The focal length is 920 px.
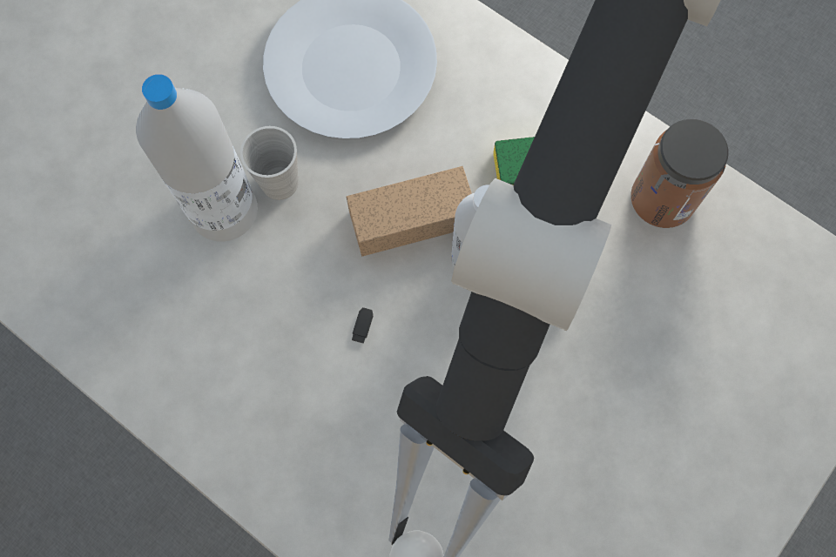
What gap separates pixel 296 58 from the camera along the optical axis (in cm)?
124.3

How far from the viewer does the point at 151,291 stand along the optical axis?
3.770ft

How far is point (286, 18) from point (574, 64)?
0.79 metres

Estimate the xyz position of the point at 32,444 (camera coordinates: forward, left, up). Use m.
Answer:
(1.792, 0.754, -0.324)

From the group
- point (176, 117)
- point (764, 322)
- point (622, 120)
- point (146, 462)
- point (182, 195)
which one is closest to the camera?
point (622, 120)

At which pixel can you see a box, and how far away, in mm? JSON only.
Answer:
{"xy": [407, 211], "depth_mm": 1125}

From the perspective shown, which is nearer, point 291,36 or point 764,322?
point 764,322

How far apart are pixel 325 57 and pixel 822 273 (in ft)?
2.32

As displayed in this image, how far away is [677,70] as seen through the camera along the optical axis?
6.695ft

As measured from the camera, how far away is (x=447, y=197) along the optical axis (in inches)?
44.49

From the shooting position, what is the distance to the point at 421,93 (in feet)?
3.97

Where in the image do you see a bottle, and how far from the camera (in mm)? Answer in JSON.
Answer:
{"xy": [196, 159], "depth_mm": 952}

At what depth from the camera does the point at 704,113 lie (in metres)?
2.01

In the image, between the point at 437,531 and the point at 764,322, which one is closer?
the point at 437,531

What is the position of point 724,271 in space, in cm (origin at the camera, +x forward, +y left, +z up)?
(115.4, -38.6, 0.9)

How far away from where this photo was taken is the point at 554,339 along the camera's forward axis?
1128 mm

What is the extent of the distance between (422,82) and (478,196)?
302mm

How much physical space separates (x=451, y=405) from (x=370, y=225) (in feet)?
1.75

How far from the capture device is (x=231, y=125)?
1.22 metres
